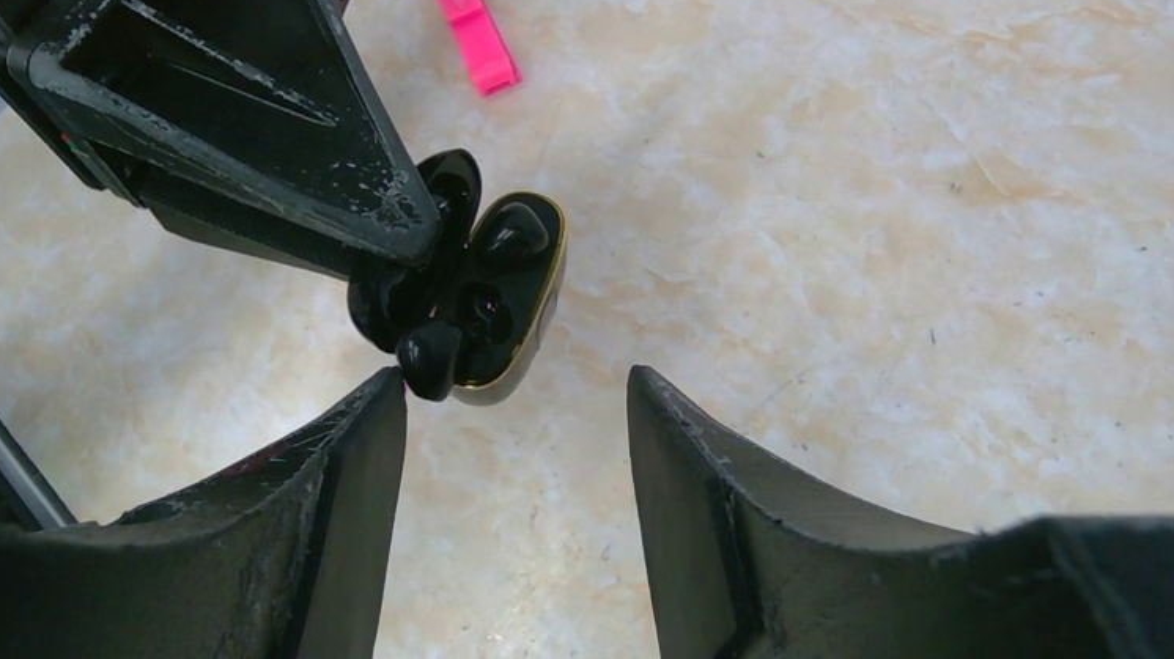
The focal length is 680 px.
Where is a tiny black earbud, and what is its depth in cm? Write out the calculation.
Pixel: (513, 235)
Opposite edges: (481, 257), (538, 218)
Size in the image = sqrt((538 - 481)^2 + (257 - 218)^2) = 69 px
True size: about 1.7 cm
Depth = focal length * true size / size in the image = 680 * 1.7 / 69 = 16.8 cm
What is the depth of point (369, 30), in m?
0.459
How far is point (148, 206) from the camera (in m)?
0.176
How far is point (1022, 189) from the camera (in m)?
0.350
